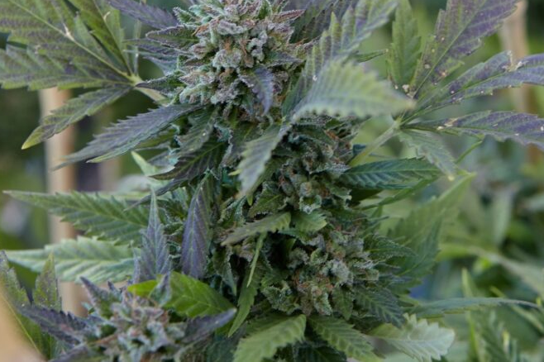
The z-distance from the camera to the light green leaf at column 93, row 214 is 472 millimetres.
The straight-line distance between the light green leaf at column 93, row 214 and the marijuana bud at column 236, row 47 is 101 millimetres.
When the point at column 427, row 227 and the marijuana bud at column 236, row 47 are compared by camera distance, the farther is the point at column 427, row 227.
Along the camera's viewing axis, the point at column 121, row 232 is 474 millimetres out.
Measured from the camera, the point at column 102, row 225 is 473 millimetres away.
